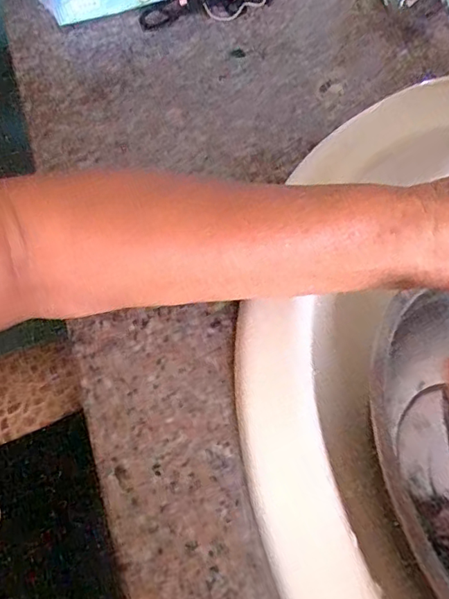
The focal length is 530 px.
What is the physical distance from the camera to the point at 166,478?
274 mm

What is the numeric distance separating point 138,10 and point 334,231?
0.35 meters

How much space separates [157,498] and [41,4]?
42.8 centimetres

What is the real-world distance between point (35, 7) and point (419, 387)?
458 millimetres

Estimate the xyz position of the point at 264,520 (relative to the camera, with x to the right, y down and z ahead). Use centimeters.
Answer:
(1.8, 10.2, 26.5)

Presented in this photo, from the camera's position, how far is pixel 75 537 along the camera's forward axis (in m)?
0.39

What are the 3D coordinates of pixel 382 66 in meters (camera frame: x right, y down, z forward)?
(0.134, -0.198, 0.437)

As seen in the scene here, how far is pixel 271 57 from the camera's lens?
439 millimetres

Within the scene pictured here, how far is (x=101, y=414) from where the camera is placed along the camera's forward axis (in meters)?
0.29

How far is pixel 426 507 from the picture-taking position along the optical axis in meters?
0.35

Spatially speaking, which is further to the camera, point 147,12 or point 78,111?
point 147,12

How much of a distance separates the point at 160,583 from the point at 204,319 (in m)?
0.13

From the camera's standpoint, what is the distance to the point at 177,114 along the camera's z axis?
0.40m

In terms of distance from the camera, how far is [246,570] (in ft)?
0.84

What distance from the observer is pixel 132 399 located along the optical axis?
0.964 ft

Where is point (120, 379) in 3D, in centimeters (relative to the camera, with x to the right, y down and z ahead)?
(-5.8, 4.4, 29.9)

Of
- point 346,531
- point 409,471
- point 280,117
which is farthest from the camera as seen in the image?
point 280,117

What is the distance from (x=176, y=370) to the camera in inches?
11.89

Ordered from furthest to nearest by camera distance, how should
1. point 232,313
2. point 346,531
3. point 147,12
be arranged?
point 147,12 → point 232,313 → point 346,531

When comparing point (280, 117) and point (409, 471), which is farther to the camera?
point (280, 117)

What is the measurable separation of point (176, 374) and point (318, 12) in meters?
0.36

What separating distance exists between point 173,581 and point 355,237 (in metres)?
0.17
